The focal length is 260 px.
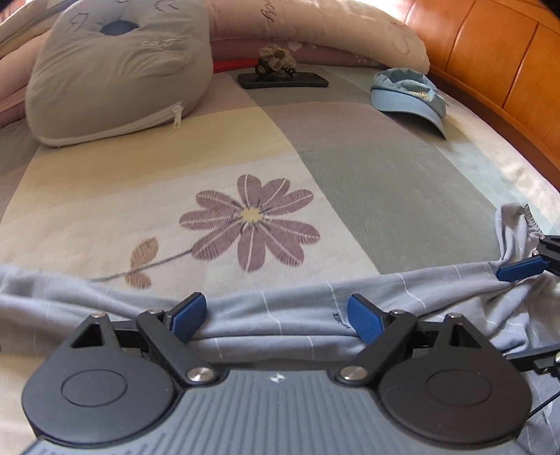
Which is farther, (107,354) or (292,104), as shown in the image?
(292,104)

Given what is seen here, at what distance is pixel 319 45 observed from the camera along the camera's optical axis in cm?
52.3

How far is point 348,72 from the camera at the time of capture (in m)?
0.538

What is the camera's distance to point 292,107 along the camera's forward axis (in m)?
0.344

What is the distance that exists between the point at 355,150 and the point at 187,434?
30.5 centimetres

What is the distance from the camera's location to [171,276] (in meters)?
0.165

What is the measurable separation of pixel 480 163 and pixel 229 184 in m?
0.427

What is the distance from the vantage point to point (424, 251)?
0.199m

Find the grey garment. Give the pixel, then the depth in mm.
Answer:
(280, 315), 144 mm

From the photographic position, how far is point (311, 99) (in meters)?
0.378

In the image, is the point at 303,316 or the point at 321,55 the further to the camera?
the point at 321,55

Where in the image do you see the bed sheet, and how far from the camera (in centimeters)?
[368,175], 25.8 centimeters

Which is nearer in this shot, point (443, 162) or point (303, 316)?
point (303, 316)

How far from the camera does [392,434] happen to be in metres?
0.039

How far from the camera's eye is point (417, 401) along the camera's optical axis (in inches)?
1.80

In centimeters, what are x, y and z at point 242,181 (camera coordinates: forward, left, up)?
(23.4, 3.1, 5.0)

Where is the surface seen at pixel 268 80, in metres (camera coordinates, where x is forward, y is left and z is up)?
(0.411, 0.015, 0.280)

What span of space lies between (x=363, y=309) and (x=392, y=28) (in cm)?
82.3

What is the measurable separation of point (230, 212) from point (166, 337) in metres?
0.141
